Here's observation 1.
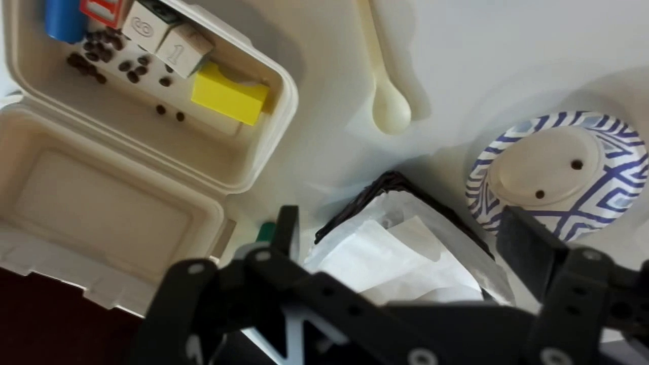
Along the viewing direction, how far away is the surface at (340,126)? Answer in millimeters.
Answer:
The depth is 375 millimeters.
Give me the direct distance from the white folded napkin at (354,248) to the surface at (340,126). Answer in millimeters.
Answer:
It comes to 123 millimeters.
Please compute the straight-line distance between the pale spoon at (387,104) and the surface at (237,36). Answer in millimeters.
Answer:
About 145 millimeters, straight-line.
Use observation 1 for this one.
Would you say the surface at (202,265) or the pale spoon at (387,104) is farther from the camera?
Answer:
The pale spoon at (387,104) is more distant.
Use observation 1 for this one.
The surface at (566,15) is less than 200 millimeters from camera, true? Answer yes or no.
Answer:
no
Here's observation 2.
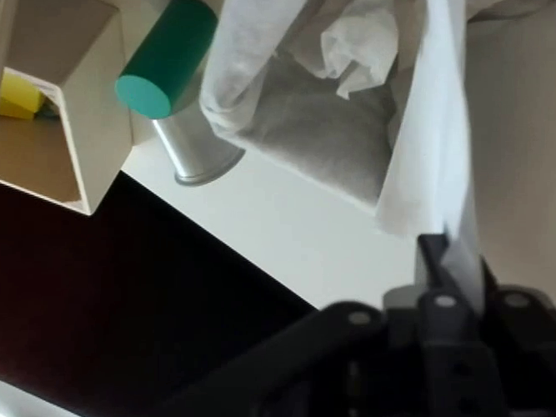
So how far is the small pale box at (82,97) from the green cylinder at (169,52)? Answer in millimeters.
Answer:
Straight line: 67 millimeters.
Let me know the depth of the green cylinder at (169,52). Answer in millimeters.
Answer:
Around 297 millimeters.
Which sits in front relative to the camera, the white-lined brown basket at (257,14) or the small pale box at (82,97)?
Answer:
Should be the white-lined brown basket.
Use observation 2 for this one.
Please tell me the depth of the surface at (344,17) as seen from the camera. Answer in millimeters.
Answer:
About 212 millimeters.
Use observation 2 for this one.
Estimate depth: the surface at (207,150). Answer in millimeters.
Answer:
The camera is 360 millimeters from the surface at (207,150).
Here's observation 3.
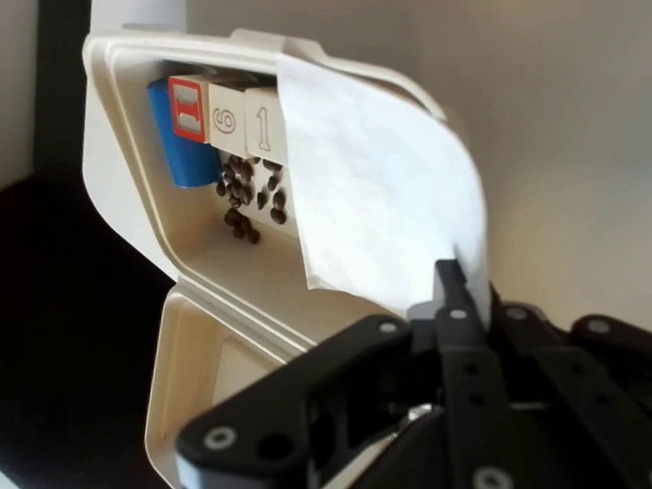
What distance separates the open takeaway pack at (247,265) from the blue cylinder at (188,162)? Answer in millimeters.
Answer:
Around 76 millimeters, point to point.
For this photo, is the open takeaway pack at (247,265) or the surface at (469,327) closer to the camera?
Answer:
The surface at (469,327) sits closer.
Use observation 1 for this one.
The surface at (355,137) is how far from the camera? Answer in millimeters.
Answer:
379 millimeters from the camera.
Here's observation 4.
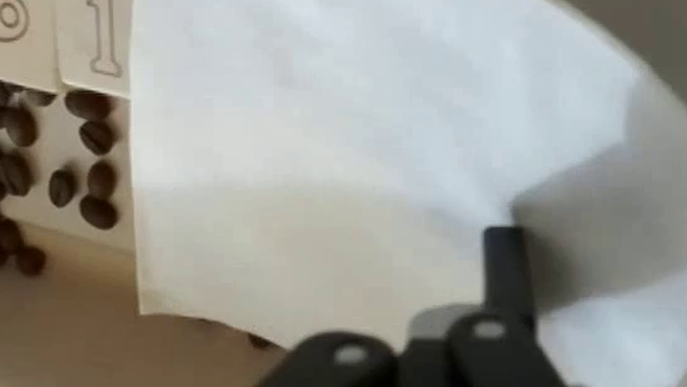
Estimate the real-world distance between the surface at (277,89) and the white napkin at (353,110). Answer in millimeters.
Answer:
Somewhere around 16 millimeters.
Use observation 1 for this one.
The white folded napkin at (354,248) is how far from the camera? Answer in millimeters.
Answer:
About 334 millimeters from the camera.
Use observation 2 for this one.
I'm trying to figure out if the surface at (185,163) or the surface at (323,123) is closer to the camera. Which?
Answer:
The surface at (323,123) is the nearer one.
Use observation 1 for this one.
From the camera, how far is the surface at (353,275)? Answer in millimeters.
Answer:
Somewhere near 340 millimeters.
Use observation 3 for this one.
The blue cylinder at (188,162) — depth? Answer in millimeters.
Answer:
Maybe 312 millimeters.
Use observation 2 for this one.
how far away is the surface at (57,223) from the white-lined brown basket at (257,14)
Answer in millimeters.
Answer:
Close to 847 millimeters.
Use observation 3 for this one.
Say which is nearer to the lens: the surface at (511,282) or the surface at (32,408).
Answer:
The surface at (511,282).
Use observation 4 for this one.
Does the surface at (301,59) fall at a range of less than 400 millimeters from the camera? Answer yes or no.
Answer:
yes
